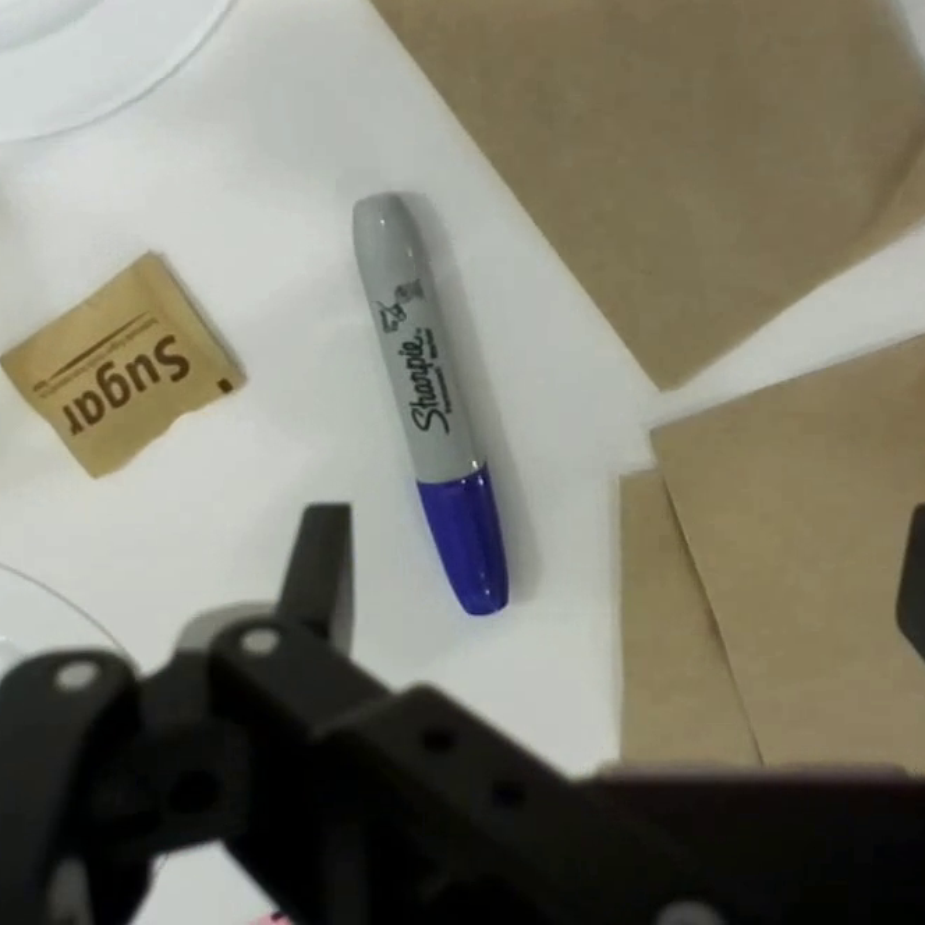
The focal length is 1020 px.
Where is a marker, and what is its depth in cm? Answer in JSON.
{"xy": [429, 401], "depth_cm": 30.4}
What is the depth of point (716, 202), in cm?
29.1
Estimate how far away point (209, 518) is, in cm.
33.6
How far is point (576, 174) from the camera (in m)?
0.289
